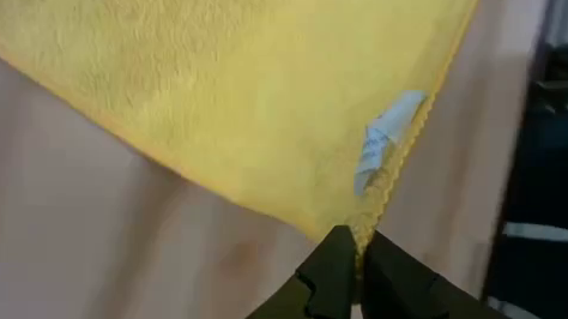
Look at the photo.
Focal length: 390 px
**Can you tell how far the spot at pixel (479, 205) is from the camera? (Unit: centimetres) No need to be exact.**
~34 centimetres

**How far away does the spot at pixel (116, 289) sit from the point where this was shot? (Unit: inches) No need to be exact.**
~7 inches

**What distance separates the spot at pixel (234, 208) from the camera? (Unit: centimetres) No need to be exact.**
~22 centimetres

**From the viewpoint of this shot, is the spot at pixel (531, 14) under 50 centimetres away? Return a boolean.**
True

